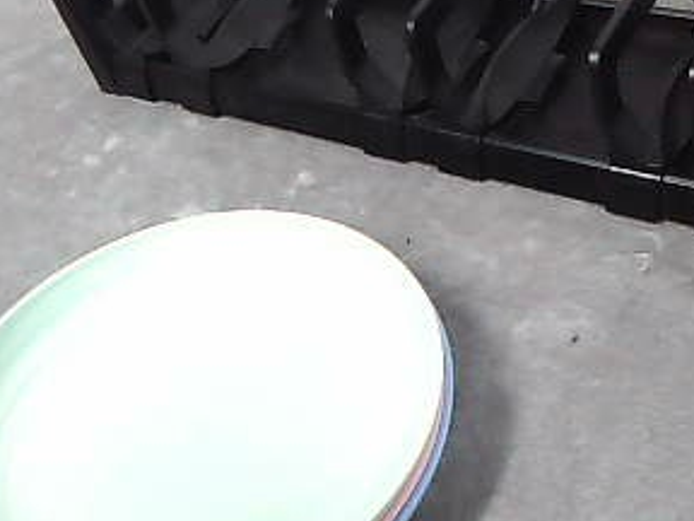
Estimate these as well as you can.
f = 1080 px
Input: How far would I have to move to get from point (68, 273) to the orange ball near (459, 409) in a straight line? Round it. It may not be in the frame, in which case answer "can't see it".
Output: can't see it
Input: What's the z-distance of the green plate near (191, 411) from the camera? Round it. It may not be in the frame, in which case answer "can't see it".
Output: Looks like 44 centimetres.
